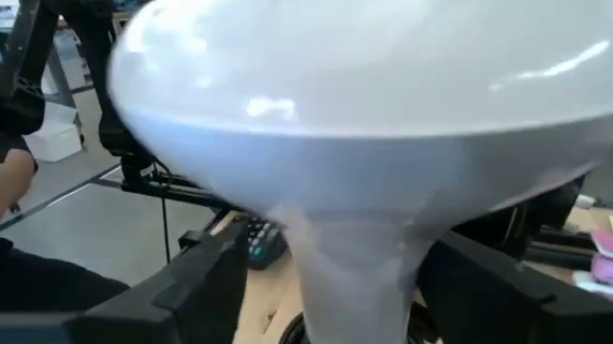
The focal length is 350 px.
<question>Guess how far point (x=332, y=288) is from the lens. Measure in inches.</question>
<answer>around 3.5 inches</answer>
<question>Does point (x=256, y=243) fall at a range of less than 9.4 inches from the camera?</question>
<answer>no</answer>
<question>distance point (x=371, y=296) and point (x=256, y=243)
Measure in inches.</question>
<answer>around 18.8 inches</answer>
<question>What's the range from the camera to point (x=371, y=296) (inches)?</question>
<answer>around 3.5 inches</answer>
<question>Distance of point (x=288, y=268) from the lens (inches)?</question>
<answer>around 21.3 inches</answer>
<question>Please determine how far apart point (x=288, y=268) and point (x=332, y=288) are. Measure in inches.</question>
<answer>around 18.5 inches</answer>
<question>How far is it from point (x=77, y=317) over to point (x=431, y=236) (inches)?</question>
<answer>around 2.5 inches</answer>
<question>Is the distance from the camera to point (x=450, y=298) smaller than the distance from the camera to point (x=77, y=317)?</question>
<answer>no</answer>
